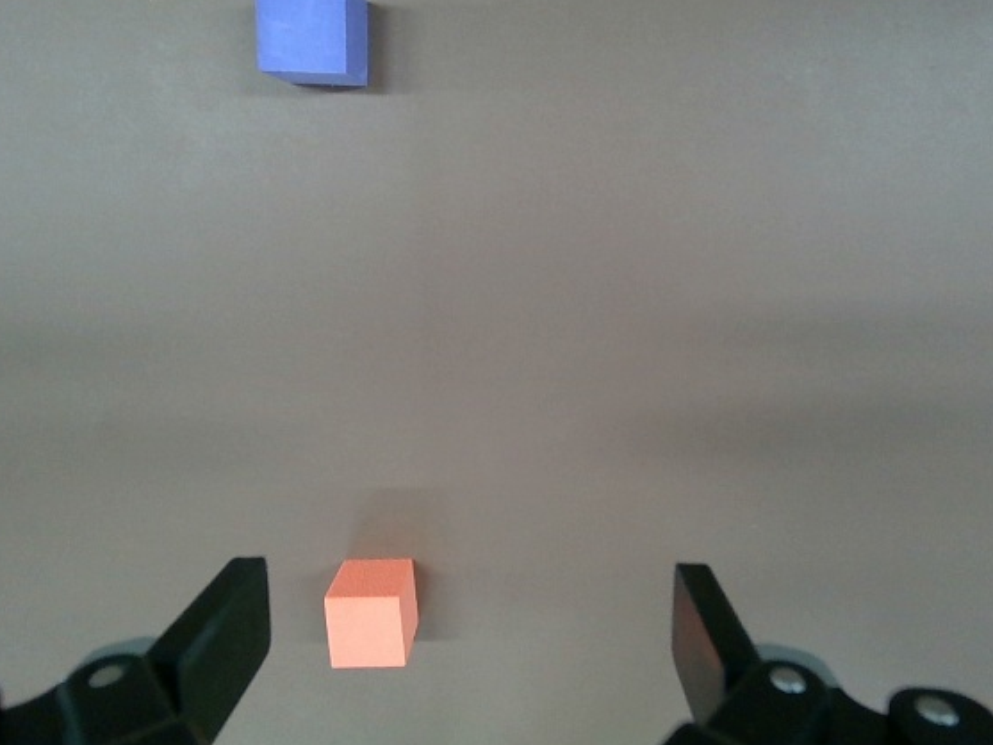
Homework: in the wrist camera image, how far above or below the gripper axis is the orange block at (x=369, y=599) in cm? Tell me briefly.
About 19.9 centimetres down.
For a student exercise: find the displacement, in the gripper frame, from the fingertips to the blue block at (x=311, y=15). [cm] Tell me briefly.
I'd say 12.6 centimetres left, 22.9 centimetres up and 31.7 centimetres forward.
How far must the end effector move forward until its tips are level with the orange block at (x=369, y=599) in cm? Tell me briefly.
35.7 centimetres from the fingertips.
